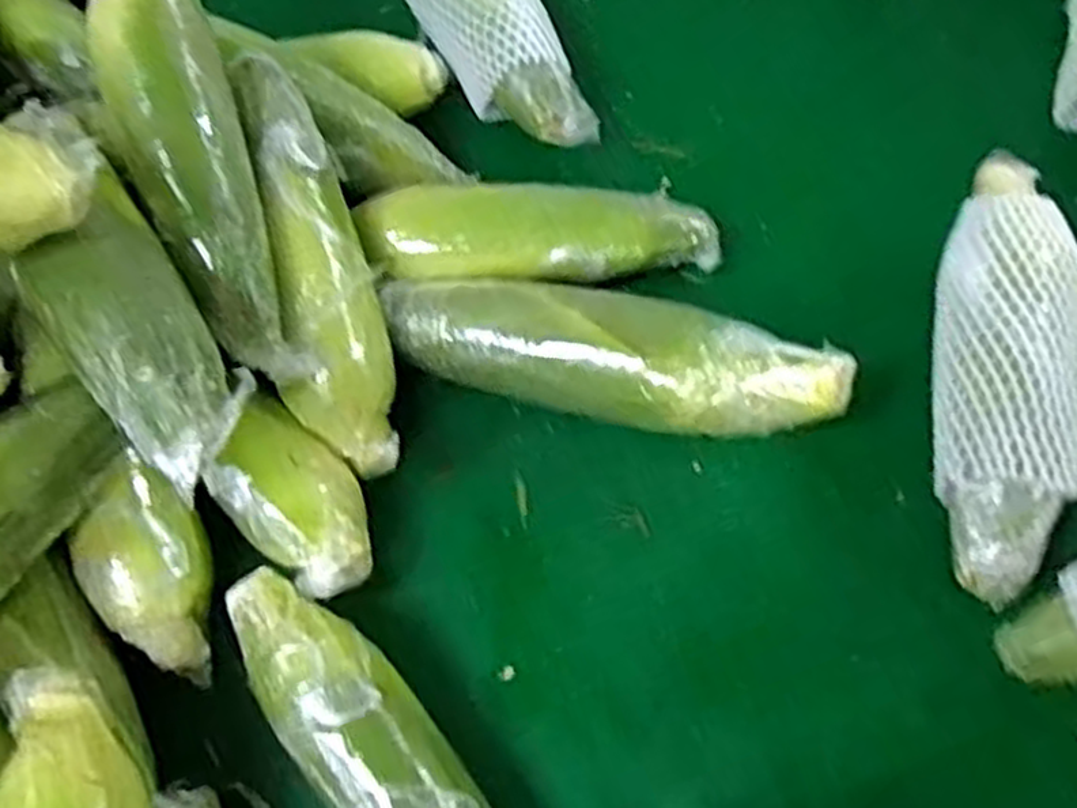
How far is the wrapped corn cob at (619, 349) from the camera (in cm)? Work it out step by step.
Edge pixels: (380, 303), (852, 398)
True size ≈ 26.1 cm
Size in pixels = √((852 − 380)² + (398 − 303)²) = 481 px
Focal length ≈ 1030 px
Depth = focal length × true size ÷ size in pixels = 1030 × 26.1 ÷ 481 = 55.9 cm
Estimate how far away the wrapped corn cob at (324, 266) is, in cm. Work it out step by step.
Edge pixels: (290, 76), (351, 466)
True size ≈ 20.9 cm
Size in pixels = √((351 − 290)² + (466 − 76)²) = 395 px
Depth = focal length × true size ÷ size in pixels = 1030 × 20.9 ÷ 395 = 54.5 cm
